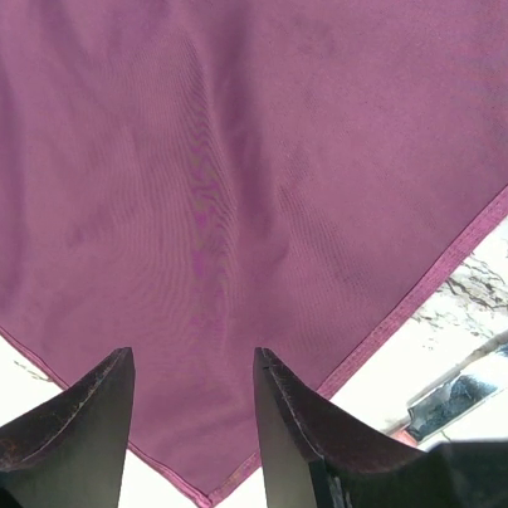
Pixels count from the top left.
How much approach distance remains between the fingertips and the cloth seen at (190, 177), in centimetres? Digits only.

11.0

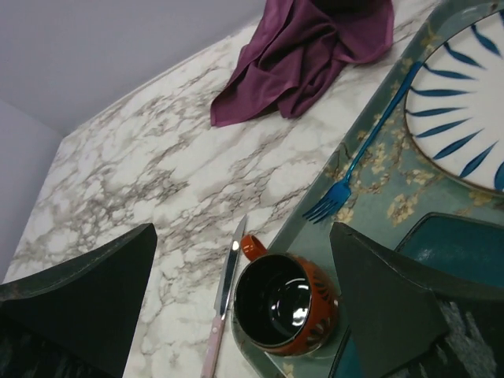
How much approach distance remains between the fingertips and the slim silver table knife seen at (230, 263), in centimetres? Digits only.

8.6

